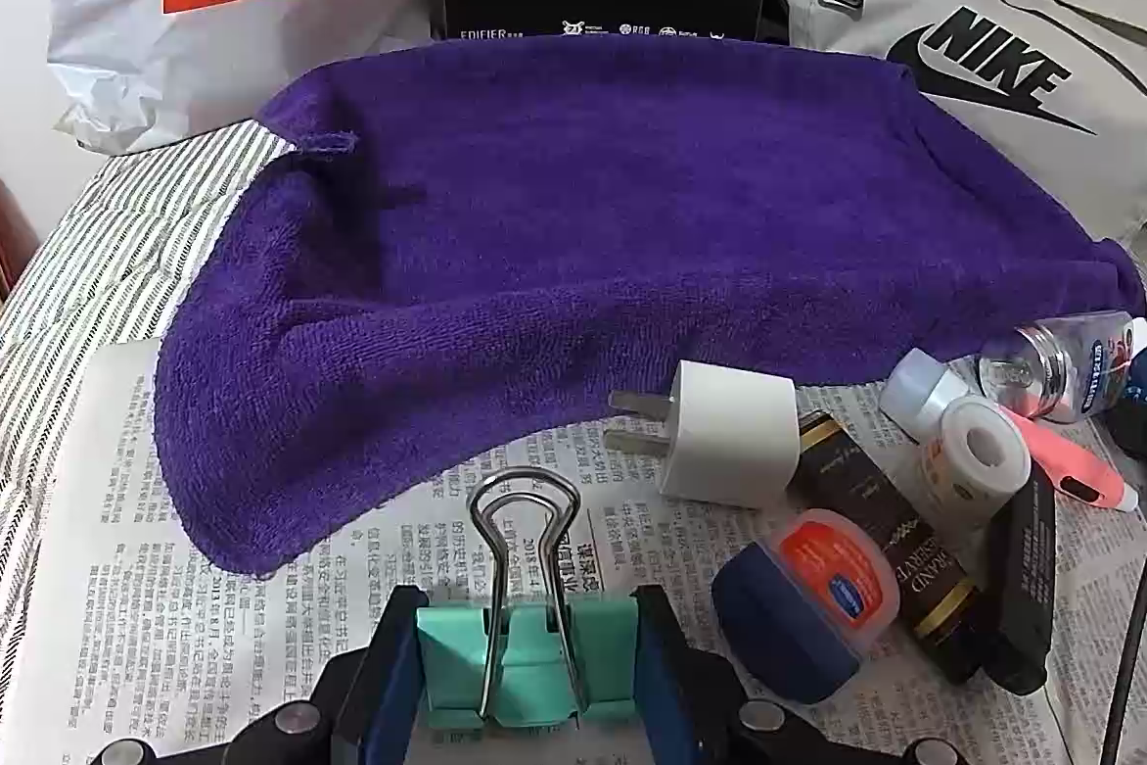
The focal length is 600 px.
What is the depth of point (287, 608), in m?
0.125
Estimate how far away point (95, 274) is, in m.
0.206
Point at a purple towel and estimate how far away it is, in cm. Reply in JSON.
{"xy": [586, 232], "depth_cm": 19.6}
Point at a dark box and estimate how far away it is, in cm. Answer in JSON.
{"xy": [909, 555], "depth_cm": 12.0}
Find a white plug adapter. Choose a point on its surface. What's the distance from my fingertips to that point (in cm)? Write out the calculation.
Where the fingertips would meet: pixel (526, 607), depth ≈ 13.1 cm
White plug adapter: pixel (728, 438), depth ≈ 12.3 cm
Ahead = object depth - fingertip depth = 12.3 - 13.1 = -0.8 cm
Right of the fingertips ≈ 4.3 cm
Down from the fingertips ≈ -3.7 cm
Distance = √(ahead² + right² + down²) = √((-0.8)² + 4.3² + (-3.7)²) = 5.7 cm
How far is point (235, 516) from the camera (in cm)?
12.1
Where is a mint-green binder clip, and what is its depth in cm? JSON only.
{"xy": [526, 668], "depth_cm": 10.4}
